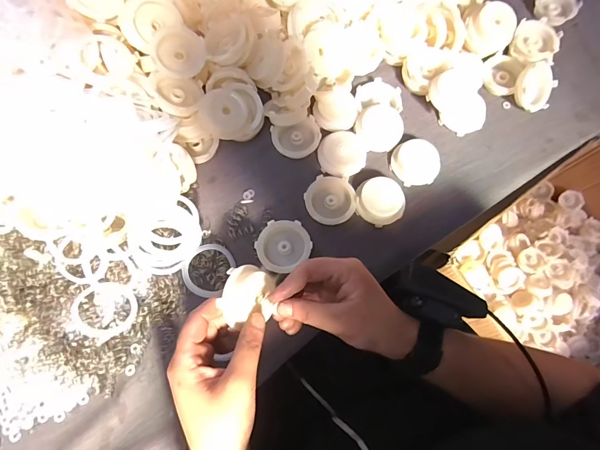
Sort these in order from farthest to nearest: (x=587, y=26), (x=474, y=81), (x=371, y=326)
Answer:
(x=587, y=26), (x=474, y=81), (x=371, y=326)

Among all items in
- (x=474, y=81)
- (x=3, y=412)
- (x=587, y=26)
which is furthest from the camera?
(x=587, y=26)

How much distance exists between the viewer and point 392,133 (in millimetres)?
389

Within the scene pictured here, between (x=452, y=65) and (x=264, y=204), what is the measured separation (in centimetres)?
27.5

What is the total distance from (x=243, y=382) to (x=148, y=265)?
0.16 meters

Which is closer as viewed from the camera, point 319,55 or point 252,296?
point 252,296

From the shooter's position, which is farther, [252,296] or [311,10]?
[311,10]

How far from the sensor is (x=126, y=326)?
337 mm

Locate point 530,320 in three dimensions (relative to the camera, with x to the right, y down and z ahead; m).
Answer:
(0.500, 0.207, 0.711)

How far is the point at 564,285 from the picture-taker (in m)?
0.75

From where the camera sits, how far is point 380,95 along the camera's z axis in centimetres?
40.4

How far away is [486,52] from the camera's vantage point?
1.313 ft

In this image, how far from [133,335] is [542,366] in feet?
1.25

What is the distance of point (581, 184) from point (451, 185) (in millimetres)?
728

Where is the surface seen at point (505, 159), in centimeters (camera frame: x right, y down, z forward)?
(24.2, -7.7, 38.8)

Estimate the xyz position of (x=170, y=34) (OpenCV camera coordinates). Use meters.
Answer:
(-0.135, -0.199, 0.362)

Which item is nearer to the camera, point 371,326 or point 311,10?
point 371,326

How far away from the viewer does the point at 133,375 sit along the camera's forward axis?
0.34 metres

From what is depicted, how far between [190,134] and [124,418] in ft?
0.94

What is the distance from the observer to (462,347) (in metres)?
0.28

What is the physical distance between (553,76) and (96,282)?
1.800ft

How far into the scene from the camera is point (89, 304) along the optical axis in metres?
0.34

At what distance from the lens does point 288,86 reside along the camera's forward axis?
0.37 m
